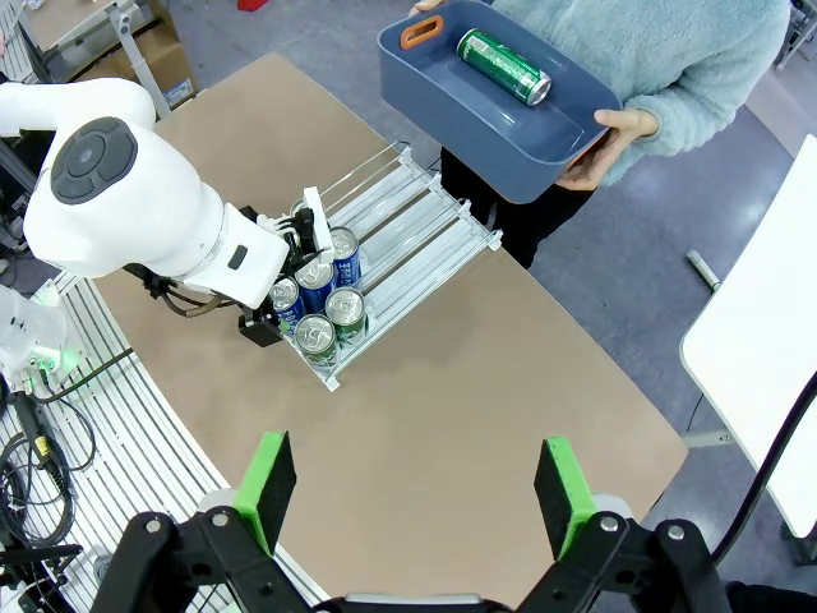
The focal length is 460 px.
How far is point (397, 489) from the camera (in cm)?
65.7
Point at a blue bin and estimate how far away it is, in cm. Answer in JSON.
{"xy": [554, 133], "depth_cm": 62.0}
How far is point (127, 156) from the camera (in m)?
0.239
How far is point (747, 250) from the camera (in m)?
0.837
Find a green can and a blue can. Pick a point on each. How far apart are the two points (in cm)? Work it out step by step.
Green can: pixel (345, 303), depth ≈ 58.7 cm
Blue can: pixel (315, 277), depth ≈ 59.3 cm
Offset in the image plane ≈ 5.2 cm
Depth offset = 59.3 - 58.7 = 0.6 cm
Distance = sqrt(offset in the image plane^2 + depth offset^2) = sqrt(5.2^2 + 0.6^2) = 5.2 cm
